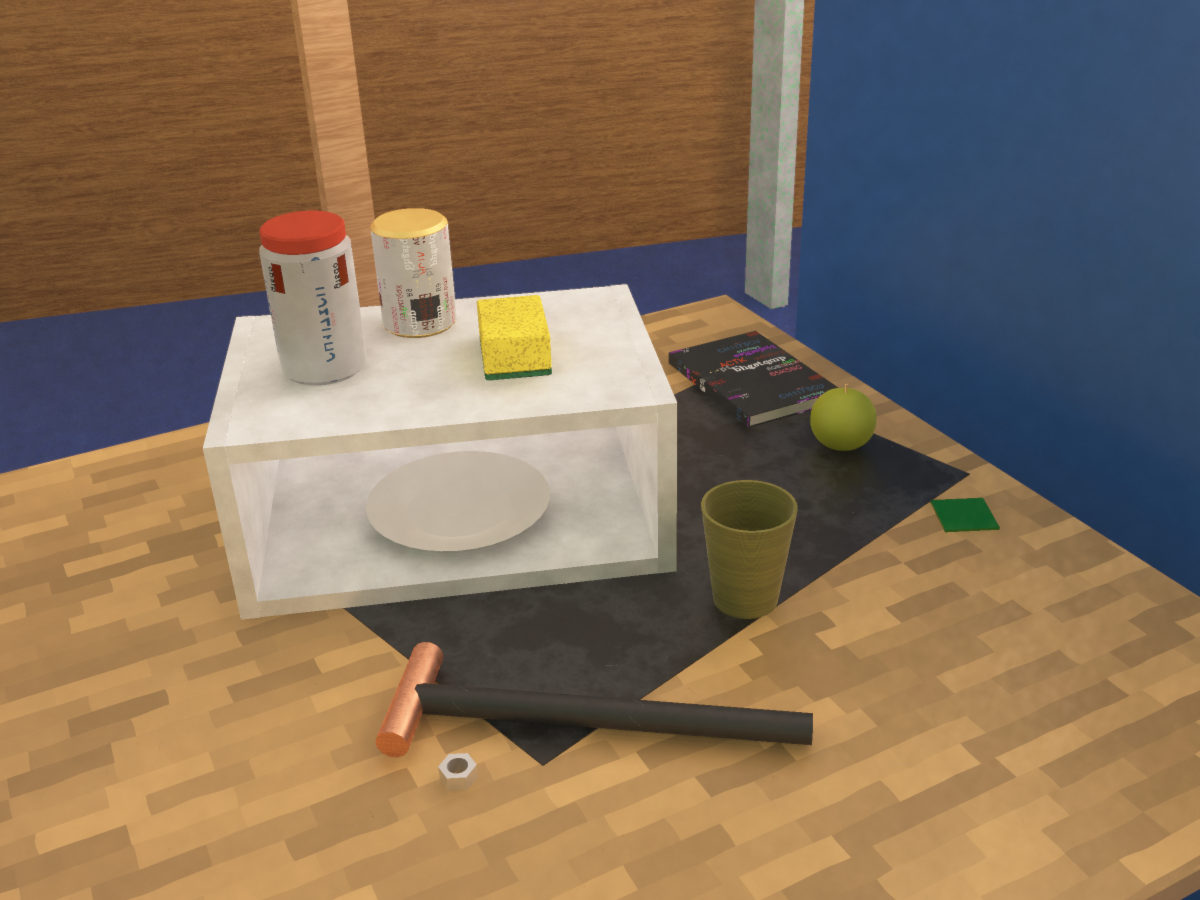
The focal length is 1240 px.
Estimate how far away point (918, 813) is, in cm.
91.7
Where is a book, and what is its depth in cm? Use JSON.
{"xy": [751, 377], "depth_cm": 148.9}
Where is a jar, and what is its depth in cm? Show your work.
Position in the image: (312, 297)
Opposite edges: (299, 211), (324, 384)
Apparent span = sqrt((324 - 299)^2 + (384 - 211)^2) = 175 px
Physical span ≈ 15.6 cm
Distance from the camera = focal length * physical span / apparent span = 1240 * 15.6 / 175 = 110.5 cm
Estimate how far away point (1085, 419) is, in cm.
137.8
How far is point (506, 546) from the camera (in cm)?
119.4
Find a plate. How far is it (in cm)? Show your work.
Position in the image: (458, 501)
Opposite edges: (367, 501), (548, 501)
Apparent span = 548 - 367 = 181 px
Physical span ≈ 18.3 cm
Distance from the camera = focal length * physical span / apparent span = 1240 * 18.3 / 181 = 125.4 cm
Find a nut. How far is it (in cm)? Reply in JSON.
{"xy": [458, 778], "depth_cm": 94.3}
